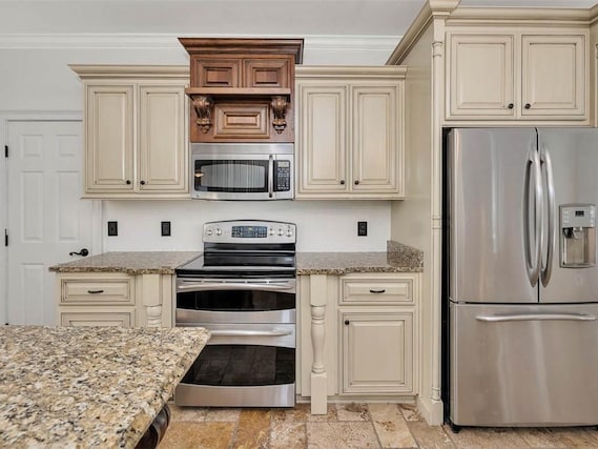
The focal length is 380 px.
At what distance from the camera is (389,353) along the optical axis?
2303 millimetres

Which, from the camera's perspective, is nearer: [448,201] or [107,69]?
[448,201]

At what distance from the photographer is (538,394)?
2.02m

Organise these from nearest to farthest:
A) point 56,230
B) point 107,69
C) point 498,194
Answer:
point 498,194 < point 107,69 < point 56,230

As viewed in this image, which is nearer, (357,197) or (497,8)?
(497,8)

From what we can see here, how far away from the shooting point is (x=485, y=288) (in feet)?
6.59

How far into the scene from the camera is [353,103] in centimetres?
254

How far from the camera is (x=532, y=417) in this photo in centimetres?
202

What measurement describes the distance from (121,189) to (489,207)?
7.59ft

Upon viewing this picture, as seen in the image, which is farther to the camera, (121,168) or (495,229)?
(121,168)

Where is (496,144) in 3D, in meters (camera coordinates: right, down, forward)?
(1.04, -0.42, 1.99)

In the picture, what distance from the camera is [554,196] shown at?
77.6 inches

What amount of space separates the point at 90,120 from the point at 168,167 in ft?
1.97

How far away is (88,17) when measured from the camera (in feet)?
8.94

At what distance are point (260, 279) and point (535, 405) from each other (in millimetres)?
1650

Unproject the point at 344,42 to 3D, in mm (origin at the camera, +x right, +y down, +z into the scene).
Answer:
(354, -1422, 2962)

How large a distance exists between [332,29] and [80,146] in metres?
2.17

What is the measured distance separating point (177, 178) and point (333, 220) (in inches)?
47.1

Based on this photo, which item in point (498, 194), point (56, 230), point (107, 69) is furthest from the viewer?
point (56, 230)

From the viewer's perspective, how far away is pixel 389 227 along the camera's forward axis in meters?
2.95

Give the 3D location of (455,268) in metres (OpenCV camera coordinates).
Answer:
(0.84, 0.24, 2.02)

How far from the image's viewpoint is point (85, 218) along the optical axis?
3.02 meters

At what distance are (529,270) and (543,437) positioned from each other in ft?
2.99
